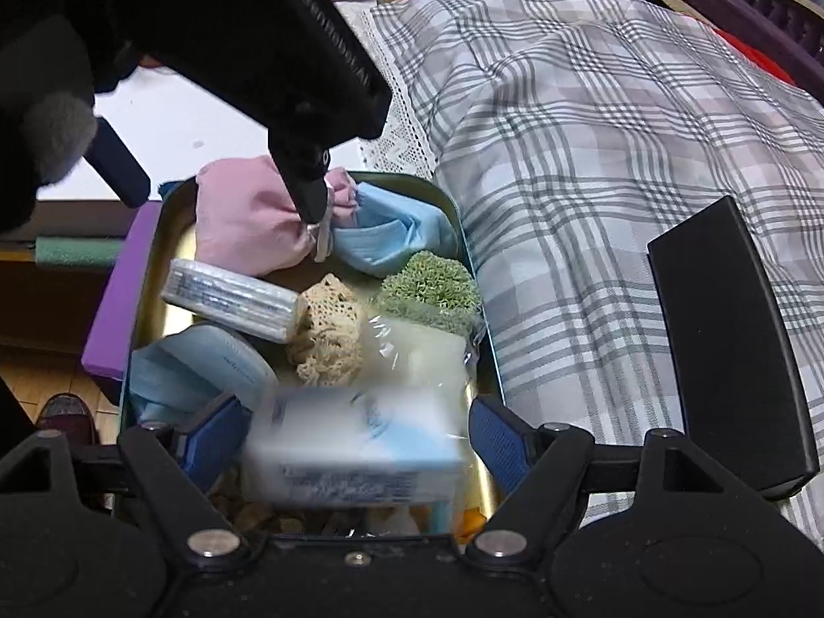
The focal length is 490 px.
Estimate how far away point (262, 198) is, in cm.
27.9
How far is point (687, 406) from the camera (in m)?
0.20
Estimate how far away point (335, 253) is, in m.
0.30
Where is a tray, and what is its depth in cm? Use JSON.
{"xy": [174, 234], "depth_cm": 32.1}
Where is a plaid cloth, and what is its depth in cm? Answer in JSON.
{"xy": [583, 121], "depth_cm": 32.7}
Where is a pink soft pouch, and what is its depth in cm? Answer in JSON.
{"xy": [251, 231], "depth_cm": 27.4}
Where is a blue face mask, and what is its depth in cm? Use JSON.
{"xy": [397, 228], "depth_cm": 28.6}
